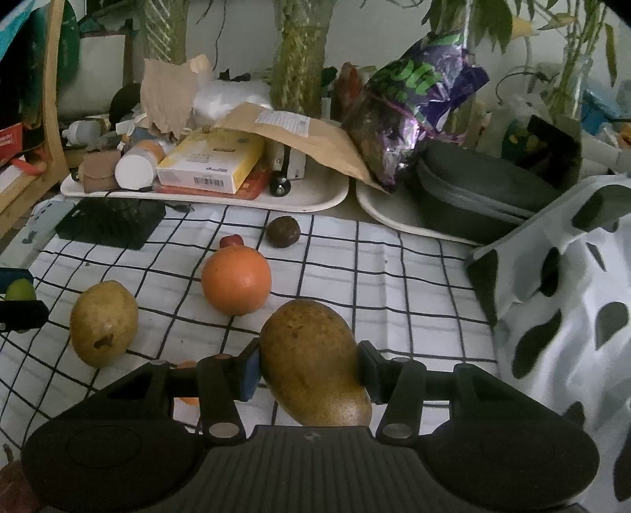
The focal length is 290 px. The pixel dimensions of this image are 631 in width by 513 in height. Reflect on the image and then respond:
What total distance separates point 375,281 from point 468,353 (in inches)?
4.07

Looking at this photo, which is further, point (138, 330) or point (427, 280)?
point (427, 280)

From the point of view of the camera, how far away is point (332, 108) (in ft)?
2.111

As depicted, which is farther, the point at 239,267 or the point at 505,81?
the point at 505,81

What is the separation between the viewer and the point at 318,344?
11.6 centimetres

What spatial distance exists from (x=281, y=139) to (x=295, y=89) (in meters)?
0.151

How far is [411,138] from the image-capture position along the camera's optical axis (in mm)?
295

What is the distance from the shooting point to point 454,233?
0.277 m

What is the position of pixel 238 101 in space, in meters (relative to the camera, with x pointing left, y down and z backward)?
(0.103, -0.242, -0.352)

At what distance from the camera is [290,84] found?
13.63 inches

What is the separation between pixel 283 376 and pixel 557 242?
0.808 ft

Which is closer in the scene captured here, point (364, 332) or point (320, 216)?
point (364, 332)

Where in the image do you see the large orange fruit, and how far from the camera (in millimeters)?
[237,280], 194 millimeters

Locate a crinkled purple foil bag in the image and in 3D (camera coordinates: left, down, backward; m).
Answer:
[414, 106], at (-0.112, -0.185, -0.275)

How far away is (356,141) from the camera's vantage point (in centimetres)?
33.3

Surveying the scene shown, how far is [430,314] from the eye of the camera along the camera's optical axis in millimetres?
235

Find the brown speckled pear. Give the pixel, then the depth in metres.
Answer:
(312, 363), 0.112 metres

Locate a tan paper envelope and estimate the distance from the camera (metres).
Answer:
[300, 138], 0.277 metres

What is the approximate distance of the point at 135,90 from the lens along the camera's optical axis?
594 millimetres

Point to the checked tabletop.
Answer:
(394, 284)

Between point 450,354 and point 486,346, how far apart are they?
4.1 centimetres

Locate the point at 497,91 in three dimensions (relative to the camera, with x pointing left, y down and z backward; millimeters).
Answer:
(-570, -565, -647)

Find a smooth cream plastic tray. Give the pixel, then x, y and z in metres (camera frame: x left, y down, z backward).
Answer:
(316, 201), at (-0.003, -0.080, -0.317)
